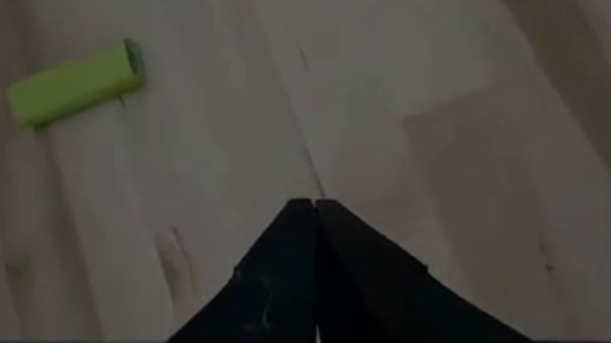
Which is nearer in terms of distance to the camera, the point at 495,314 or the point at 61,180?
the point at 495,314

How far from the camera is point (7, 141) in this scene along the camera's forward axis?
0.313 metres

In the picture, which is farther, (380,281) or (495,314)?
(495,314)

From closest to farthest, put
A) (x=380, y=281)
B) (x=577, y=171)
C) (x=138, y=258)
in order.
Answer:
(x=380, y=281), (x=577, y=171), (x=138, y=258)

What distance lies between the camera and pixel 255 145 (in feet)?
0.934

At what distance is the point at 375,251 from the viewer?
0.083m

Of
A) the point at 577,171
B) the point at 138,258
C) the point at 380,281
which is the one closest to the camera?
the point at 380,281

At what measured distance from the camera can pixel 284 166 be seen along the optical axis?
281 mm

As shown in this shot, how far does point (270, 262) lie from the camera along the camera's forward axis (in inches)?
3.06

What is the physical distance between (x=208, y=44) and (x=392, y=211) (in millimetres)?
127

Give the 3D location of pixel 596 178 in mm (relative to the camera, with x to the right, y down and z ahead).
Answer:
(125, 2, 255)

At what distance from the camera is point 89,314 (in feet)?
0.975

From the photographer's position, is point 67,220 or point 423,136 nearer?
point 423,136

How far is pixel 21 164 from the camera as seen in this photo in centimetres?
31.0

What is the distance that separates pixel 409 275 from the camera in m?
0.076

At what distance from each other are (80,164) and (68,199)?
0.020 m

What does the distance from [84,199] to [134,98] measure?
0.062 m

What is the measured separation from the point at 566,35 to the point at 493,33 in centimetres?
3.1

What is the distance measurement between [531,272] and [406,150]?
7.5 cm

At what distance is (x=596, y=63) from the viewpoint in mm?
257

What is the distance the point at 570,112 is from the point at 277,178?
0.136 m

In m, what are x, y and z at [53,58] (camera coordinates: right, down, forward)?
(-0.145, -0.065, 0.310)

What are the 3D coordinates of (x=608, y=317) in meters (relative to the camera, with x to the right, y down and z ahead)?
(0.126, 0.061, 0.252)
